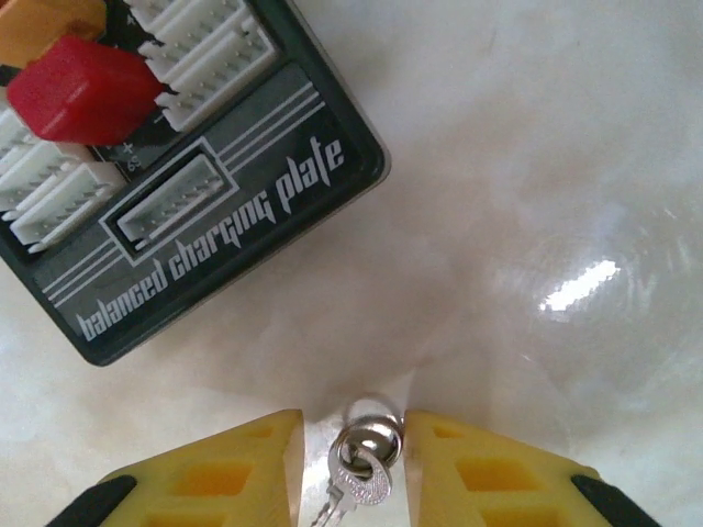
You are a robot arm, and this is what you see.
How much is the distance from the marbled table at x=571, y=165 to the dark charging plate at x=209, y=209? 6 cm.
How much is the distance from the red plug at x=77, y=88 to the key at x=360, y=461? 9 cm.
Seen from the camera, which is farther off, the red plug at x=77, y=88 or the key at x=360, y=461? The key.
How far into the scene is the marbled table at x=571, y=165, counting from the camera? 8 cm.
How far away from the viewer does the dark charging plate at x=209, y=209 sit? 7 cm.
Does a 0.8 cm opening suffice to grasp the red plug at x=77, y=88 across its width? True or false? False.
